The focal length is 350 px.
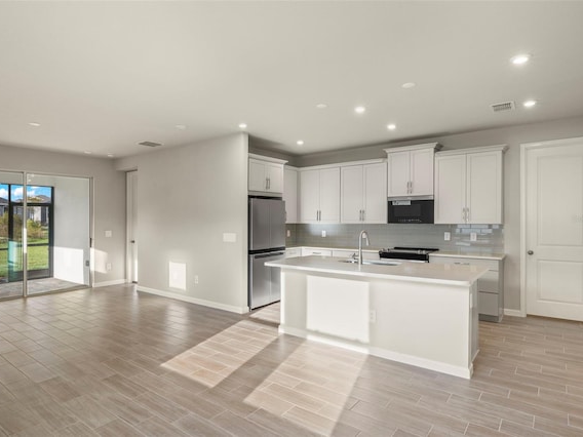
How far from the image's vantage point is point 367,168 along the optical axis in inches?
244

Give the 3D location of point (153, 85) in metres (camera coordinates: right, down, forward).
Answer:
(-1.36, -1.31, 3.41)

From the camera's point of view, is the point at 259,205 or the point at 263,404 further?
the point at 259,205

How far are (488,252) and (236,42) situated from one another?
466 centimetres

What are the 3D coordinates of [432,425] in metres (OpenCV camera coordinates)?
(0.95, 1.39, 2.40)

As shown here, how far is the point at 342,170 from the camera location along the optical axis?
6495 millimetres

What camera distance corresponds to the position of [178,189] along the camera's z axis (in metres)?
6.17

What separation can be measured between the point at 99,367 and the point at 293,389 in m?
1.88

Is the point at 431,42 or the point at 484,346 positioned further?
the point at 484,346

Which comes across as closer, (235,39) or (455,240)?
(235,39)

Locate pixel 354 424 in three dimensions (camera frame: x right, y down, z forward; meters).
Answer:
(0.43, 1.40, 2.41)

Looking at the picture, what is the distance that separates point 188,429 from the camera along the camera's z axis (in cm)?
233

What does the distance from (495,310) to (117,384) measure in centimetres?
460

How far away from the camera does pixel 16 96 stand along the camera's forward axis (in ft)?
11.9

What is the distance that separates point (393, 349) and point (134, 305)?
423 cm

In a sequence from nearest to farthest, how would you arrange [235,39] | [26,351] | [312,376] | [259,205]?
[235,39] < [312,376] < [26,351] < [259,205]

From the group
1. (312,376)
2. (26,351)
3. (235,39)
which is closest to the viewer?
(235,39)

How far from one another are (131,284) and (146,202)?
6.68ft

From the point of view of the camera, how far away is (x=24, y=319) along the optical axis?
4855 millimetres

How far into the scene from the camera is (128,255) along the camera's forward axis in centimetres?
775

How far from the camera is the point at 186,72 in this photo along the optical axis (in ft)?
10.2

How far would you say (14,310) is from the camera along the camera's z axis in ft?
17.6

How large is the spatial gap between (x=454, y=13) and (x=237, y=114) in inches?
106
